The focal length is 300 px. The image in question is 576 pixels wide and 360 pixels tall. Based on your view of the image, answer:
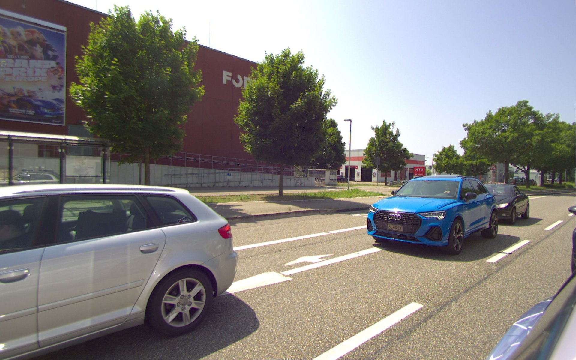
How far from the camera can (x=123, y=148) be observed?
40.5 feet

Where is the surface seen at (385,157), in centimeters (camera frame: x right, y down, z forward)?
(1399, -257, 4092)

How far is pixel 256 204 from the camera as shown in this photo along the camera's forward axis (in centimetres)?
1313

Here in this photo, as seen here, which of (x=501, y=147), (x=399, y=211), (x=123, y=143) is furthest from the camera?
(x=501, y=147)

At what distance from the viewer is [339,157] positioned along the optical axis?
137 feet

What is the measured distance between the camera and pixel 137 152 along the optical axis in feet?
41.0

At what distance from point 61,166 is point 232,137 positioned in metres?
18.2

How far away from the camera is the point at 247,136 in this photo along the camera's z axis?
15903 millimetres

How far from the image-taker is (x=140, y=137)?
1134cm

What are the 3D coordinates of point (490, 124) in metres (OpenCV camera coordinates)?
(24.94, -5.98, 35.90)

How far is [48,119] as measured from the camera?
1960 centimetres

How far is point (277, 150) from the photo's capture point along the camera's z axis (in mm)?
16013

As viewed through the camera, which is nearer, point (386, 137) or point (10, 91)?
point (10, 91)

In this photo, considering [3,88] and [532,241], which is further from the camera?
[3,88]

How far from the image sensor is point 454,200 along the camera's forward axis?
6.23m

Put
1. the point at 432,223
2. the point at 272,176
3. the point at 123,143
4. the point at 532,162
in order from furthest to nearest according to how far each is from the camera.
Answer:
the point at 532,162 → the point at 272,176 → the point at 123,143 → the point at 432,223

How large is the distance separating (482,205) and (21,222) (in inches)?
324

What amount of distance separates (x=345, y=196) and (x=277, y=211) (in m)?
8.51

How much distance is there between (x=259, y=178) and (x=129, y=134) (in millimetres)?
18337

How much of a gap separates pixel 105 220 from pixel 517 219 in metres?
12.4

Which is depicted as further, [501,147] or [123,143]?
[501,147]

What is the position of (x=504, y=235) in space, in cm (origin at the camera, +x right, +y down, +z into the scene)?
(586, 152, 794)

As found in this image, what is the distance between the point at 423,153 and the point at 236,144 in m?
63.5
